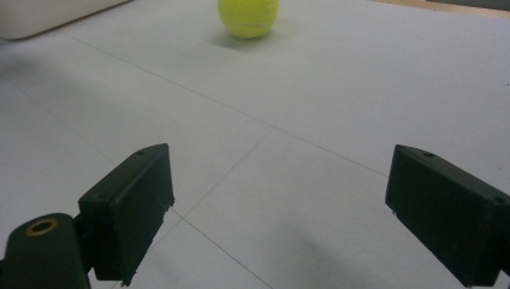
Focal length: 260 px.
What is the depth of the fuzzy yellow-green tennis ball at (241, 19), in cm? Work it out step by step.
Actual size ≈ 5.7 cm
Endpoints: (221, 19), (274, 19)
Size in pixels = 274 - 221 = 53 px
Depth = focal length * actual size / size in pixels = 260 * 5.7 / 53 = 28.0 cm
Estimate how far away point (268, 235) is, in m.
0.14
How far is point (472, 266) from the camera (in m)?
0.07
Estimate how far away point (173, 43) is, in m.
0.31
